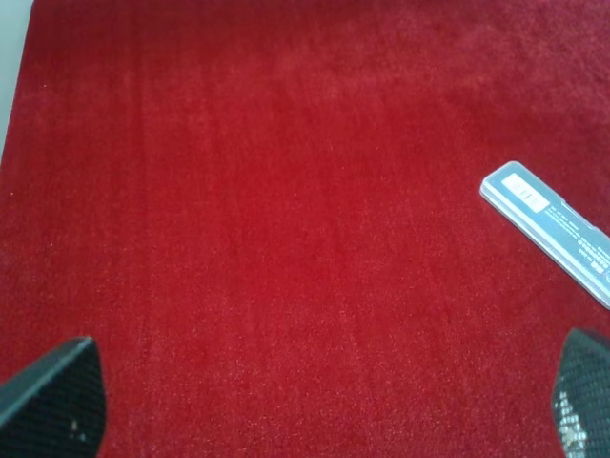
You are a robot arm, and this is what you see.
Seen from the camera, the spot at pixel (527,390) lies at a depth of 36 centimeters.
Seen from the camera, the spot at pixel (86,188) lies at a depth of 50 centimeters.
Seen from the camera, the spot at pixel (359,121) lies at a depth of 52 centimeters.
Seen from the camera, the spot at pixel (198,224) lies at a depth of 46 centimeters.
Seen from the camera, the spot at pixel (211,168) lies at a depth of 50 centimeters.
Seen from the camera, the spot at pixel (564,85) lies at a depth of 53 centimeters.
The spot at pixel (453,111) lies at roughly 52 centimeters from the camera.
